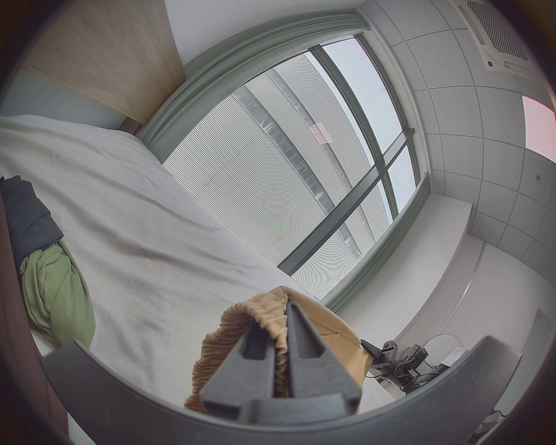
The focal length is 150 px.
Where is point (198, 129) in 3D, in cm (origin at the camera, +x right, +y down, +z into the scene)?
(-54.0, -63.5, 84.9)

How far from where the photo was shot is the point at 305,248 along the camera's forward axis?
1442 mm

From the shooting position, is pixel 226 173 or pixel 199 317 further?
pixel 226 173

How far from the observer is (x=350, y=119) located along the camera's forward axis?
1.25m

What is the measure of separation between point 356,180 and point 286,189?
2.825 feet

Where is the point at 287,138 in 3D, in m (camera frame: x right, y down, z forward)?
(0.079, -0.674, 1.101)

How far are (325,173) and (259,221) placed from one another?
752 millimetres

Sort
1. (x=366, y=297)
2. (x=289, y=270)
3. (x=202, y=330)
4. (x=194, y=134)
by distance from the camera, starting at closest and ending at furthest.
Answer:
(x=202, y=330), (x=194, y=134), (x=289, y=270), (x=366, y=297)

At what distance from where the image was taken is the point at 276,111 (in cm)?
100.0

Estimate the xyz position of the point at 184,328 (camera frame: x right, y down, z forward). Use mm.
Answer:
(-169, 192, 210)

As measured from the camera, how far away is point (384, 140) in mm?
1494

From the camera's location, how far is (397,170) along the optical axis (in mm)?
1660

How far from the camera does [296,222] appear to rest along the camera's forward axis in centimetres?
139.2

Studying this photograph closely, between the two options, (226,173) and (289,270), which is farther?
(289,270)

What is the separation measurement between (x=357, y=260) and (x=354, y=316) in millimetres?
761

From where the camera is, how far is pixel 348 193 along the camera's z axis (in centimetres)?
152.1

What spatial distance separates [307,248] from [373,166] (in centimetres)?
125.4

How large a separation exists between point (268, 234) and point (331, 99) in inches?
55.06

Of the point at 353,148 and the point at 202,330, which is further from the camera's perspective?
the point at 353,148

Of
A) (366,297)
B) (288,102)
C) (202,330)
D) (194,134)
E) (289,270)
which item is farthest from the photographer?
(366,297)

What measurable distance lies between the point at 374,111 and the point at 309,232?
161.2cm

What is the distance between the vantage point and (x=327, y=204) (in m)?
1.46

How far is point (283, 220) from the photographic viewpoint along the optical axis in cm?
133.4
